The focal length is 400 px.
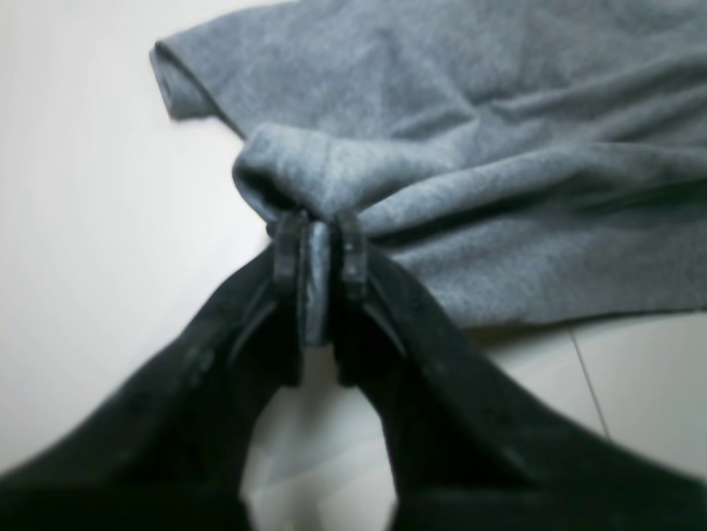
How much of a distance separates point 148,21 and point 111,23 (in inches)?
1.02

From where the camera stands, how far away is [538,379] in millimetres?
246

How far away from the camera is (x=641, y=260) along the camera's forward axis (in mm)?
242

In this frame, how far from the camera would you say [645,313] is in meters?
0.26

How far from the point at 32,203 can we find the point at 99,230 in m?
0.05

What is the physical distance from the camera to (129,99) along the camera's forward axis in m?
0.26

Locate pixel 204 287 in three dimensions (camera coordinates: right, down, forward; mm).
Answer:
(-90, 13, 235)

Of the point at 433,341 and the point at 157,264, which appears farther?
the point at 157,264

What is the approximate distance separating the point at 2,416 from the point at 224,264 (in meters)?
0.14

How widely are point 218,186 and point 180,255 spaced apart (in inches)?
2.01

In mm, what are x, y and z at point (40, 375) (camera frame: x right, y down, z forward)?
(-174, 61, 208)

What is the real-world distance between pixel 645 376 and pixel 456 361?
0.25m

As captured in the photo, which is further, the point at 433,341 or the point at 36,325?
the point at 36,325

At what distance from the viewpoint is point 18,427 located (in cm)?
19.9

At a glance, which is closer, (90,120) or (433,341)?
(433,341)

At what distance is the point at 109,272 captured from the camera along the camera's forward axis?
0.751 ft

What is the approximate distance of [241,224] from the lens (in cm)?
24.9

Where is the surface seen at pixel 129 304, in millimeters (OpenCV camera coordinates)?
(-132, 23, 226)

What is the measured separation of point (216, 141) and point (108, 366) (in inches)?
6.06

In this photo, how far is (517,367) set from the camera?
24.4cm

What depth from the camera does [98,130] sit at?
25.2cm
